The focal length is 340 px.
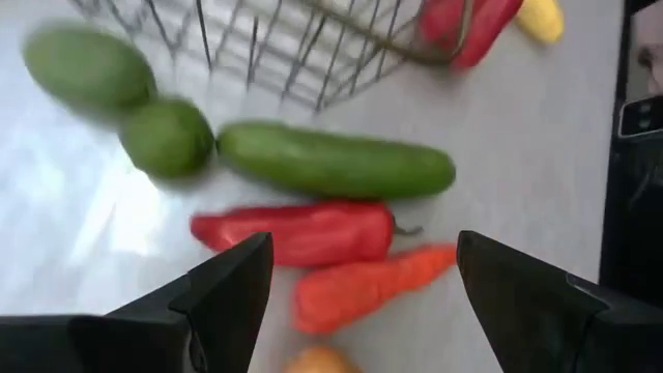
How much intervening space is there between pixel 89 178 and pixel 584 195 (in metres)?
0.417

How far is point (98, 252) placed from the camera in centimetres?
18.6

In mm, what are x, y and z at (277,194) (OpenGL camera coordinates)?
(-39, -3, -225)

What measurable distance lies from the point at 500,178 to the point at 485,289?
0.237m

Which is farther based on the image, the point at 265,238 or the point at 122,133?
the point at 122,133

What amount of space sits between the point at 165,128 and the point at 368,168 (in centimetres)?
11.3

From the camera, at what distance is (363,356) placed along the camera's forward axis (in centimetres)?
23.0

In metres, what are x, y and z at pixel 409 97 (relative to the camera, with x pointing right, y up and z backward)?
(0.061, 0.075, -0.275)

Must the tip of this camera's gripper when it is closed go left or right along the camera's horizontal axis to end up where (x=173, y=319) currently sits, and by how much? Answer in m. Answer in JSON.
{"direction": "left", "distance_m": 0.037}

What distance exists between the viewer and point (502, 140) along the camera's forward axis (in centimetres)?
30.5

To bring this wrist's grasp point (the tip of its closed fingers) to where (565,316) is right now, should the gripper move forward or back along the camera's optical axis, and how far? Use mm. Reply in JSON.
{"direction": "back", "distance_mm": 47}

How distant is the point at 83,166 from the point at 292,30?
0.161 metres

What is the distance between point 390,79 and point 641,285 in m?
0.296

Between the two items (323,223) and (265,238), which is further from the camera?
(323,223)

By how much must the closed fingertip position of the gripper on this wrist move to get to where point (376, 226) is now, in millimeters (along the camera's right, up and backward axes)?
(15, -3, -94)

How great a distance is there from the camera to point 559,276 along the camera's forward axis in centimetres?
7.3

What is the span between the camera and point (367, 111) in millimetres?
258

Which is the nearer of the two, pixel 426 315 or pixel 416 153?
pixel 416 153

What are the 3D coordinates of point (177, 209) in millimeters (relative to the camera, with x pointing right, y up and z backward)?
(-96, -12, -203)

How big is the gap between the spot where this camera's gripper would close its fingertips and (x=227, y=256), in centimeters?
4.5

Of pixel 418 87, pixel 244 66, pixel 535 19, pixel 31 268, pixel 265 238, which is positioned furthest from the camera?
pixel 535 19

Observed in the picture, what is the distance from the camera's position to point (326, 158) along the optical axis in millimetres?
196

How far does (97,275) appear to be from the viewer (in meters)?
0.185

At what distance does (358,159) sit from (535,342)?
143 mm

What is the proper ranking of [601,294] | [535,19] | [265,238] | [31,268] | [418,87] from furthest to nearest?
[535,19] > [418,87] > [31,268] > [265,238] > [601,294]

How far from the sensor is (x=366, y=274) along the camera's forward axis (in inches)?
7.76

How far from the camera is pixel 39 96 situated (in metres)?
0.186
